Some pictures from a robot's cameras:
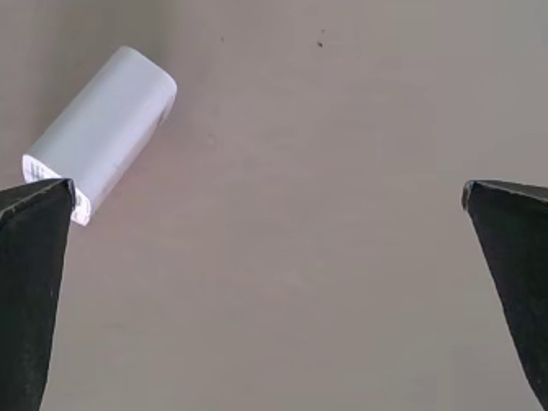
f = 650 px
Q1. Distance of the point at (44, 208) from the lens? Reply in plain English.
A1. Roughly 88 millimeters.

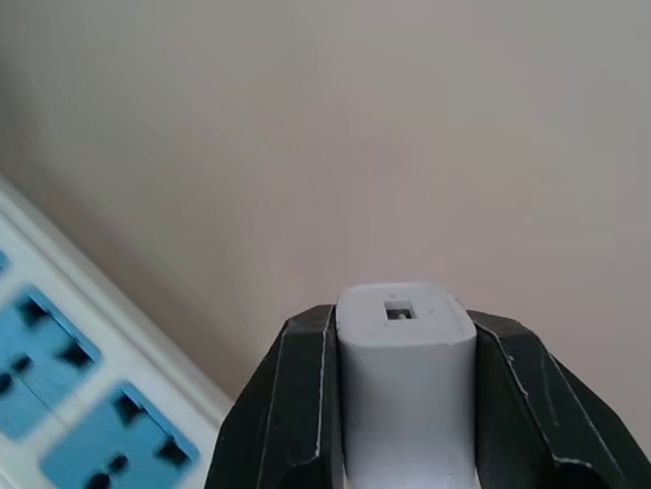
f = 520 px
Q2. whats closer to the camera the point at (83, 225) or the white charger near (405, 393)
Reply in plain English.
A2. That's the white charger near (405, 393).

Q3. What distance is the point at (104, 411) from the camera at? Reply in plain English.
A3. The depth is 161 millimeters.

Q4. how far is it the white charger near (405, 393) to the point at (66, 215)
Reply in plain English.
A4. Somewhere around 168 millimeters.

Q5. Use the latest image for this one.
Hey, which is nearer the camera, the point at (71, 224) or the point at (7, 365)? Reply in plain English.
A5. Should be the point at (7, 365).

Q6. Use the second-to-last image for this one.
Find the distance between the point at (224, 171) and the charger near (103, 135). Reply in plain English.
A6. I get 46 millimeters.

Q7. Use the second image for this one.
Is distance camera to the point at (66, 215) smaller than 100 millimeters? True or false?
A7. False.

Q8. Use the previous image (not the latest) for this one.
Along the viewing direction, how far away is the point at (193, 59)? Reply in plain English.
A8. Roughly 225 millimeters.

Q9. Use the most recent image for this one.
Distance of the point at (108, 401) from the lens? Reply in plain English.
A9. 162 millimeters, roughly.

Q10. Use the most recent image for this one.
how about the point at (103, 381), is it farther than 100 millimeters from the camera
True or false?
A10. True.

